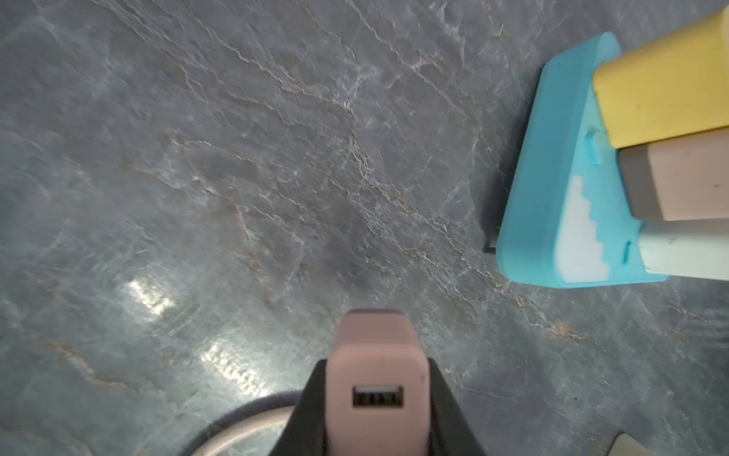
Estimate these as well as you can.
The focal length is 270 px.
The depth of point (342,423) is 7 cm.
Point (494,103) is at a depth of 19 cm.
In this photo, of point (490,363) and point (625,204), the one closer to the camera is point (625,204).
